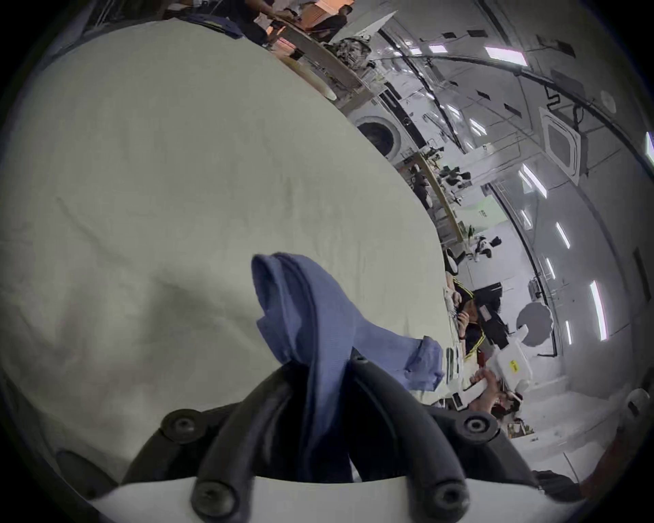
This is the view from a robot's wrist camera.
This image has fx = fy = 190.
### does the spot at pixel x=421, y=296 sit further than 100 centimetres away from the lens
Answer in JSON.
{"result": false}

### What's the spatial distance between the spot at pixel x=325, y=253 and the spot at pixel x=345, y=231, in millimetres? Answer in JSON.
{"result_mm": 94}

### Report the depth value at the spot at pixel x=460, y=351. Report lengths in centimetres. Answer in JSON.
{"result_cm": 81.8}

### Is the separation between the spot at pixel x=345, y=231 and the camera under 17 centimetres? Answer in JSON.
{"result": false}

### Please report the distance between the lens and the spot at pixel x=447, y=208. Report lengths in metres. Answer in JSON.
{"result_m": 1.818}

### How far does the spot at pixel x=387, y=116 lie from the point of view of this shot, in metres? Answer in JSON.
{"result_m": 1.136}

